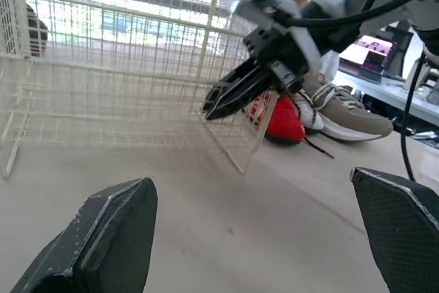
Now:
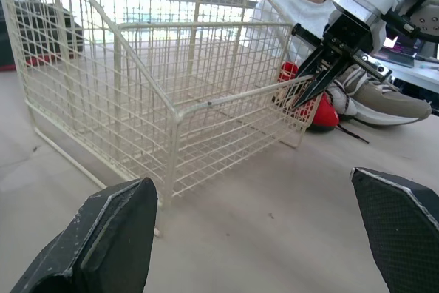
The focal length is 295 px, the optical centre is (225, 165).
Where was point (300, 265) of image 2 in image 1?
[254, 287]
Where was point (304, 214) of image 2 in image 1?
[263, 232]
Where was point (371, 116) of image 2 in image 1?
[337, 131]
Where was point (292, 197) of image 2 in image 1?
[252, 212]
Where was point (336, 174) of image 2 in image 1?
[299, 189]
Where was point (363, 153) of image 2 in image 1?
[328, 168]
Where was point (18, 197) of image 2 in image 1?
out of view
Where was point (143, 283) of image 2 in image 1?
on the gripper
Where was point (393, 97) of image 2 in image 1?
[358, 113]
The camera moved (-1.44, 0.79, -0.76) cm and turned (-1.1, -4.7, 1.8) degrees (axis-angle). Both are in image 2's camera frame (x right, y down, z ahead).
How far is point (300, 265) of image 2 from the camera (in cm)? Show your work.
Same point in image 1: (254, 287)
Lens distortion: small
Without the rotation = (254, 287) rotated by (1.1, 4.7, -1.8) degrees = (282, 280)
Shift in x = 282 - 300 = -18 px
Pixels from centre = 282 - 225 = 57 px
Depth = (focal length * move right - pixels from centre * move ahead) / shift = (295 * (-1.44) - 57 * (-0.76)) / (-18) = (-424.8 - (-43.32)) / (-18) = -381.48 / (-18) = 21.2 cm
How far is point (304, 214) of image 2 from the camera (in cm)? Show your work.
Same point in image 1: (263, 232)
Lens distortion: small
Without the rotation = (263, 232) rotated by (1.1, 4.7, -1.8) degrees = (290, 225)
Shift in x = 290 - 304 = -14 px
Pixels from centre = 290 - 225 = 65 px
Depth = (focal length * move right - pixels from centre * move ahead) / shift = (295 * (-1.44) - 65 * (-0.76)) / (-14) = (-424.8 - (-49.4)) / (-14) = -375.4 / (-14) = 26.8 cm
